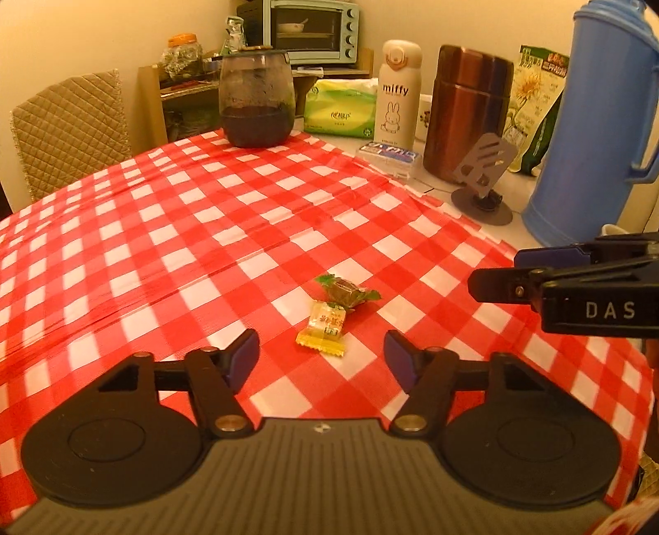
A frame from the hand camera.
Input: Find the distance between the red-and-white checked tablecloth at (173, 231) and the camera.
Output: 292 mm
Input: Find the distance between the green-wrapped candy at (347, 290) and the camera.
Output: 219 mm
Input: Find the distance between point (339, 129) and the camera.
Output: 519 mm
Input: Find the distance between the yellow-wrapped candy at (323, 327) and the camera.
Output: 199 mm
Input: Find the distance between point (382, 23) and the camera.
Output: 968 mm
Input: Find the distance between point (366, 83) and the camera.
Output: 494 mm
